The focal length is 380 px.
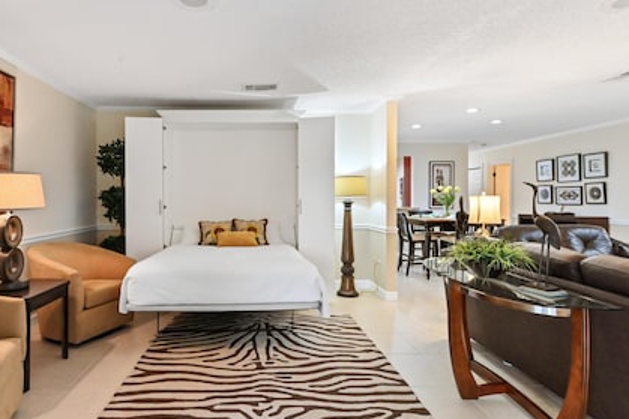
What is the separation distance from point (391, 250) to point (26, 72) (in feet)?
14.4

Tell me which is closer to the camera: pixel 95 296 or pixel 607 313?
pixel 607 313

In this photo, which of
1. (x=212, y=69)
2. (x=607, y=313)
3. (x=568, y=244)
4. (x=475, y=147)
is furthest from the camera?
(x=475, y=147)

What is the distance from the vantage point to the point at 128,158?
14.2 ft

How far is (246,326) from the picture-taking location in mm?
3754

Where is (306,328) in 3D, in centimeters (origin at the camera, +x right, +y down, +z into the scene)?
(-11, 115, 379)

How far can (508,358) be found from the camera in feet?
9.78

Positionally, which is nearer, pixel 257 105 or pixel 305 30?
pixel 305 30

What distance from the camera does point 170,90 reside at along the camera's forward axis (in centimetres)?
415

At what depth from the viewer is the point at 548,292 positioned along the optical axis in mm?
2188

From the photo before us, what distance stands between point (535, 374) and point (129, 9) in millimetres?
3514

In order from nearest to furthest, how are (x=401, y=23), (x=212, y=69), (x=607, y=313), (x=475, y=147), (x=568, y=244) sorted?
(x=607, y=313) < (x=401, y=23) < (x=212, y=69) < (x=568, y=244) < (x=475, y=147)

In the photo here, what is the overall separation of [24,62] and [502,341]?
15.0ft

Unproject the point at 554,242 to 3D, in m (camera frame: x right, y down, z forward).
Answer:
(1.38, 0.19, 2.52)

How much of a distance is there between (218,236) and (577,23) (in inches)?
143

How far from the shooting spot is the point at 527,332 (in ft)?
9.05

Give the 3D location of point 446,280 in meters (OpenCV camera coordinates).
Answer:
(0.86, 0.47, 2.78)

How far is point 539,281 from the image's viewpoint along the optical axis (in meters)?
2.47

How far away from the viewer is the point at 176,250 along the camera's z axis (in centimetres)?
386

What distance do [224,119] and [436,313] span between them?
3.26 metres

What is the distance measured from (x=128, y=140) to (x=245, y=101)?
4.98 ft

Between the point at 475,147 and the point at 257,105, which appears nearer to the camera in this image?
the point at 257,105

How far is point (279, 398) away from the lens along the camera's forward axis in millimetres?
2430
